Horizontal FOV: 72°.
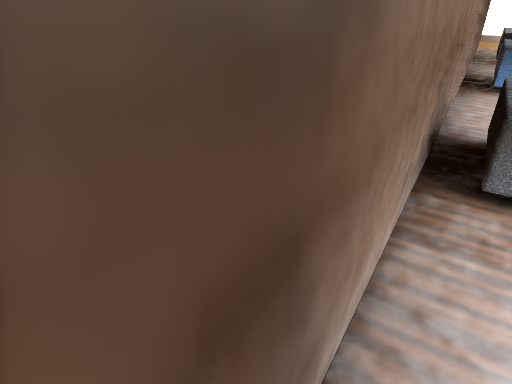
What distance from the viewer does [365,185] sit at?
36.0cm

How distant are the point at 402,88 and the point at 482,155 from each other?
82.3 centimetres

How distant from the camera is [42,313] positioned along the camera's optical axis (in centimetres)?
8.0

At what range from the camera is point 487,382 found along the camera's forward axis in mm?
436

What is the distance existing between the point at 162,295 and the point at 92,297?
0.03 m

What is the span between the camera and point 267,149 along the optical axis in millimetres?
154

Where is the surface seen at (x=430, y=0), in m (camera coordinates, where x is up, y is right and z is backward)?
(0.225, 0.205, -0.413)

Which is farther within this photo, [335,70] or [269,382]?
[269,382]

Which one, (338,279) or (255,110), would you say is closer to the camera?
(255,110)

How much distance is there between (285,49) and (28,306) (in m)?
0.12

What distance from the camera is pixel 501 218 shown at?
75.4cm

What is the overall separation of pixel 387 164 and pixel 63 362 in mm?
426

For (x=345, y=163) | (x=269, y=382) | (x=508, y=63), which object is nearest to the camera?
(x=269, y=382)

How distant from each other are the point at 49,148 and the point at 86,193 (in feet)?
0.05

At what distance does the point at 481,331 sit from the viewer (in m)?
0.50

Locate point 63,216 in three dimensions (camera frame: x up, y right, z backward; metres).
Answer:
(-0.005, -0.043, -0.078)

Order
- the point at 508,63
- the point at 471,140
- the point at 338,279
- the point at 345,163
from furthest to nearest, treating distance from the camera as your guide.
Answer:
the point at 508,63 > the point at 471,140 > the point at 338,279 > the point at 345,163

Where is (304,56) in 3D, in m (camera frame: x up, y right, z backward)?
(0.063, 0.022, -0.162)

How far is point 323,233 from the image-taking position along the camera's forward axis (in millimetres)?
268

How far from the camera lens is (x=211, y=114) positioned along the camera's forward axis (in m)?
0.11

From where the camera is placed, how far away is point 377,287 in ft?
1.90

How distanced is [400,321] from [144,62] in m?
0.54

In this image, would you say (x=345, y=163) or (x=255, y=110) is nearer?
(x=255, y=110)
